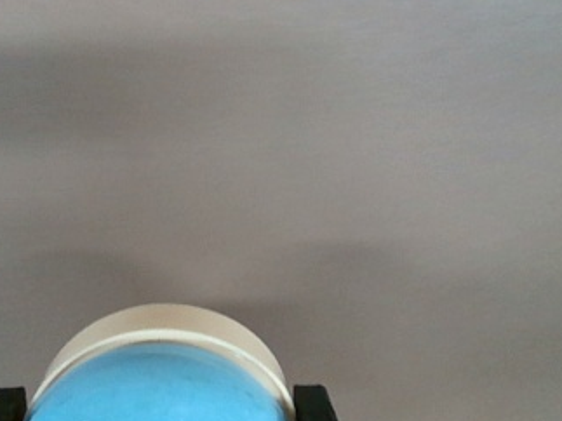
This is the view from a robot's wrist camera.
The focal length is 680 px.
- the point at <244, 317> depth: 22 cm
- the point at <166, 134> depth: 20 cm
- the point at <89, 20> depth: 19 cm
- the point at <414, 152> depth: 21 cm
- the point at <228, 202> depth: 21 cm
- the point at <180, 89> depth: 20 cm
